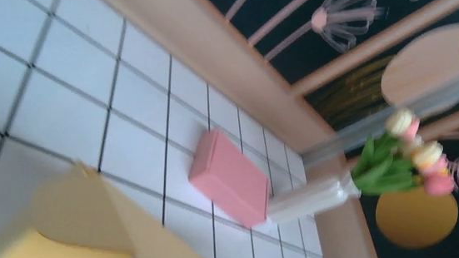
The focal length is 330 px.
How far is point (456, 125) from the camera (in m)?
0.799
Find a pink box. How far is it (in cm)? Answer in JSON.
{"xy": [223, 175], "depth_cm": 52.2}
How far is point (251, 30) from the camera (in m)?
0.637
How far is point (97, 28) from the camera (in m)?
0.486
